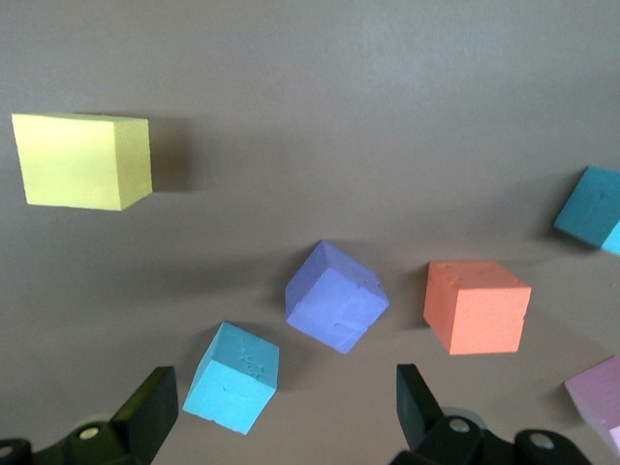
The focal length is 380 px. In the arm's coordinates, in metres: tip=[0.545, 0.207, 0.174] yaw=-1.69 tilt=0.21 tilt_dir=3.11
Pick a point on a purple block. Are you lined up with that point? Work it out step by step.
Purple block: at (335, 295)
Going straight down, the gripper lands at: (293, 237)
Offset right in the image ≈ 0.033 m
Offset up in the image ≈ -0.029 m
Image right, in the arm's axes = (cos(yaw), sin(yaw)) = (cos(-1.69), sin(-1.69)) = (-0.119, -0.993)
Image up, in the arm's axes = (-sin(yaw), cos(yaw)) = (0.993, -0.119)
Move = offset right · image right + offset up · image up = 0.033 · (-0.119, -0.993) + (-0.029) · (0.993, -0.119) = (-0.033, -0.029) m
Target = tip + move = (0.545, 0.207) + (-0.033, -0.029) = (0.512, 0.178) m
Length of the move = √((-0.033)² + (-0.029)²) = 0.044 m
Lined up (within 0.02 m)? 0.044 ≥ 0.02, so no
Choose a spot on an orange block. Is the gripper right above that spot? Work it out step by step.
Orange block: at (478, 305)
Going straight down, the gripper lands at: (293, 237)
Offset right in the image ≈ 0.146 m
Offset up in the image ≈ -0.041 m
Image right, in the arm's axes = (cos(yaw), sin(yaw)) = (cos(-1.69), sin(-1.69)) = (-0.119, -0.993)
Image up, in the arm's axes = (-sin(yaw), cos(yaw)) = (0.993, -0.119)
Move = offset right · image right + offset up · image up = 0.146 · (-0.119, -0.993) + (-0.041) · (0.993, -0.119) = (-0.058, -0.140) m
Target = tip + move = (0.545, 0.207) + (-0.058, -0.140) = (0.487, 0.067) m
Length of the move = √((-0.058)² + (-0.140)²) = 0.152 m
Lined up (within 0.02 m)? 0.152 ≥ 0.02, so no
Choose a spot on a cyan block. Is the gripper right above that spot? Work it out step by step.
Cyan block: at (232, 376)
Going straight down, the gripper lands at: (293, 237)
Offset right in the image ≈ -0.052 m
Offset up in the image ≈ -0.100 m
Image right, in the arm's axes = (cos(yaw), sin(yaw)) = (cos(-1.69), sin(-1.69)) = (-0.119, -0.993)
Image up, in the arm's axes = (-sin(yaw), cos(yaw)) = (0.993, -0.119)
Move = offset right · image right + offset up · image up = -0.052 · (-0.119, -0.993) + (-0.100) · (0.993, -0.119) = (-0.093, 0.064) m
Target = tip + move = (0.545, 0.207) + (-0.093, 0.064) = (0.452, 0.271) m
Length of the move = √((-0.093)² + 0.064²) = 0.113 m
Lined up (within 0.02 m)? 0.113 ≥ 0.02, so no
